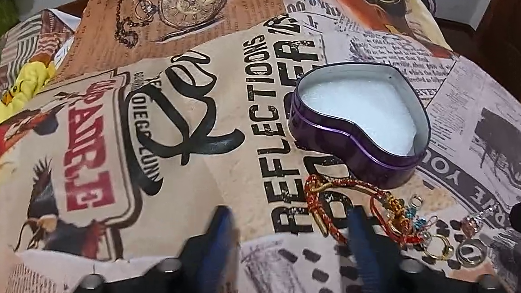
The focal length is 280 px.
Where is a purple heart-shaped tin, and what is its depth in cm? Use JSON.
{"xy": [359, 128], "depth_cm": 16.6}
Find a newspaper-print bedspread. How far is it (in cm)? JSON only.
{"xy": [182, 132], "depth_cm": 20.8}
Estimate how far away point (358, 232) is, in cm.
10.5
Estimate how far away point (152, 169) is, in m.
0.186
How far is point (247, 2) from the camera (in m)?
0.419
